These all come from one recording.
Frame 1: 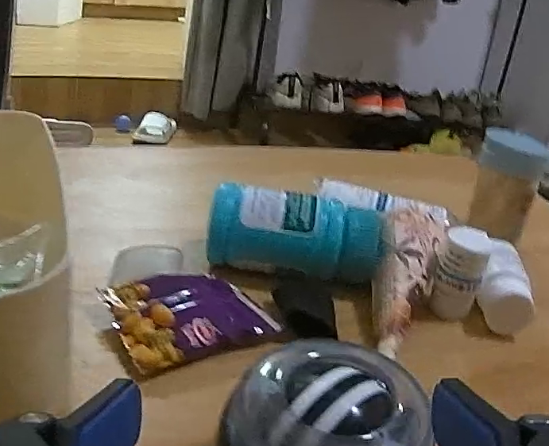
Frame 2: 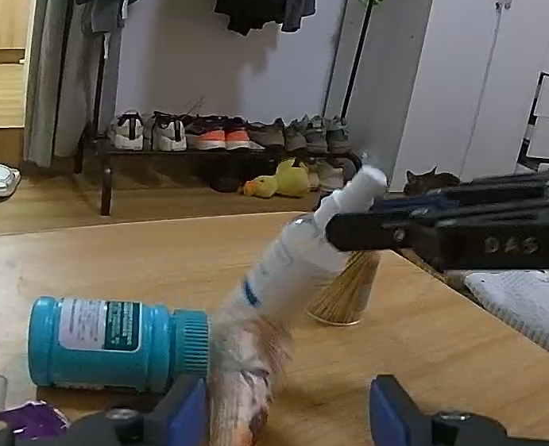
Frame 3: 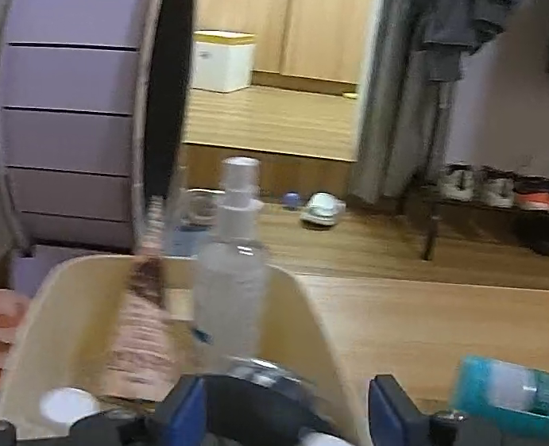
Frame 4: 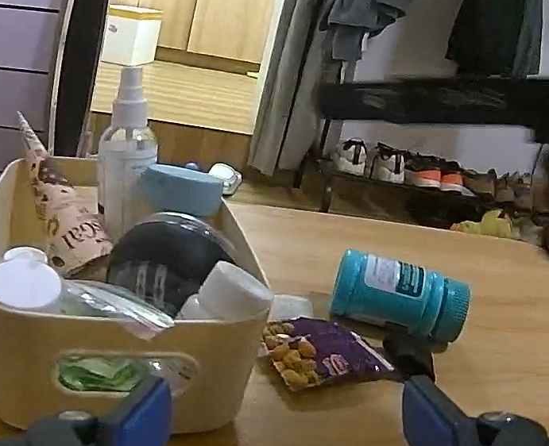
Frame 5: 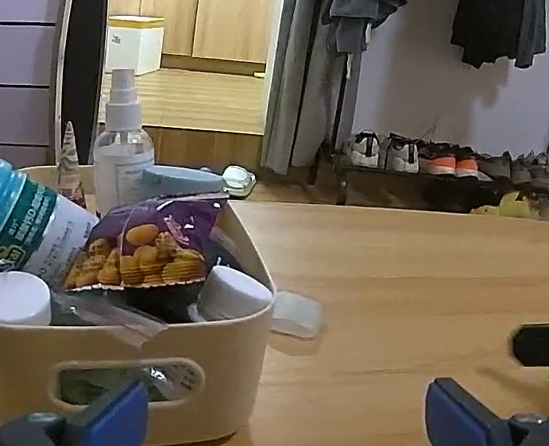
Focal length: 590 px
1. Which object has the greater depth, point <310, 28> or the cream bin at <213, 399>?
point <310, 28>
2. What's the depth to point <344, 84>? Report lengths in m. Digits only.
1.99
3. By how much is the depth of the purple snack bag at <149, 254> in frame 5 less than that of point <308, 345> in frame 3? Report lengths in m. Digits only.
0.07
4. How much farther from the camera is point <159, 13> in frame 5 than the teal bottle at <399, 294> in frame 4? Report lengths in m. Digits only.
3.04
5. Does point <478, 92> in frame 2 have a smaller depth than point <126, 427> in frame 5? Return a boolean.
false
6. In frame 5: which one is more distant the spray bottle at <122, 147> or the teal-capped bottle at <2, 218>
spray bottle
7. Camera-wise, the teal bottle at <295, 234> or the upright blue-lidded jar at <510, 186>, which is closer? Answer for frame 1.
teal bottle
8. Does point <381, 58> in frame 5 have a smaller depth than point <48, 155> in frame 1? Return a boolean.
false
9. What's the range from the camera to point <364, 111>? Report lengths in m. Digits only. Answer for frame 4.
0.26
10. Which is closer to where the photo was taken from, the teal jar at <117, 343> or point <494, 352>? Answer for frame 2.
teal jar at <117, 343>
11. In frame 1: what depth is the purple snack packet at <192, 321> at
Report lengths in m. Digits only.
0.27
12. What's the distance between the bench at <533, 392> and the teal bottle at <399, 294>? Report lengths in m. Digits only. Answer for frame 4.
0.12
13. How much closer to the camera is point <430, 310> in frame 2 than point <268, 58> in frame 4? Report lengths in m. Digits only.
1.71
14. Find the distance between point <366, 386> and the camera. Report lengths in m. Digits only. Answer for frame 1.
0.18
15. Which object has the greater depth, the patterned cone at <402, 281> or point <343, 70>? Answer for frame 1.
point <343, 70>
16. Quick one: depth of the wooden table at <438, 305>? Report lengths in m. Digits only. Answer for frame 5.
0.41
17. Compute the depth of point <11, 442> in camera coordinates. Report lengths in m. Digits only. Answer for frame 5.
0.09
